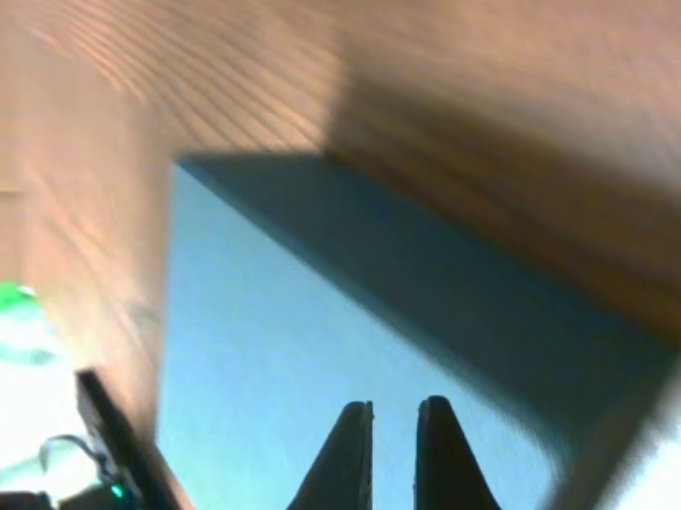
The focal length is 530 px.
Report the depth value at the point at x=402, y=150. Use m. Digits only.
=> 0.250
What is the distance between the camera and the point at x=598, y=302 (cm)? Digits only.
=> 18.8
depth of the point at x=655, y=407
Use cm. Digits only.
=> 17.7
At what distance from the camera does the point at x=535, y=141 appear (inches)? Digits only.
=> 7.8
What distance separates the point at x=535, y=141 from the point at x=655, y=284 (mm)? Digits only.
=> 66
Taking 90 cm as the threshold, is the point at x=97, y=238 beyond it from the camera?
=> no
